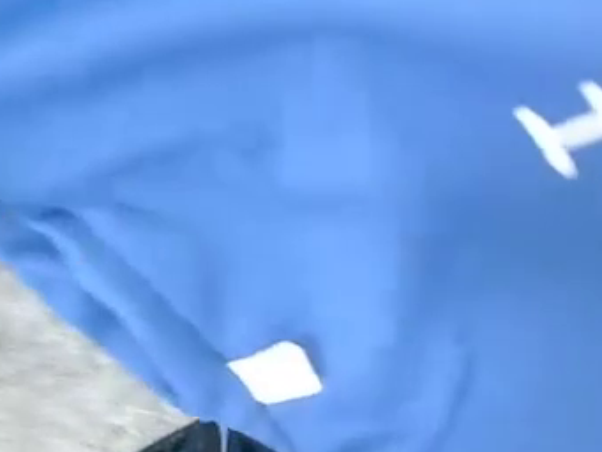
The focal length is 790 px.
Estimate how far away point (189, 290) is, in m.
0.191
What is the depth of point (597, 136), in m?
0.174
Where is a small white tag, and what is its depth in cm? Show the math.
Position in the image: (278, 375)
Endpoints: (247, 388), (309, 363)
Span in the image = sqrt((309 - 247)^2 + (388 - 363)^2) = 67 px
True span ≈ 1.7 cm
Distance from the camera = focal length * true span / span in the image = 790 * 1.7 / 67 = 20.0 cm
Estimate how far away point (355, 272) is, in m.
0.196
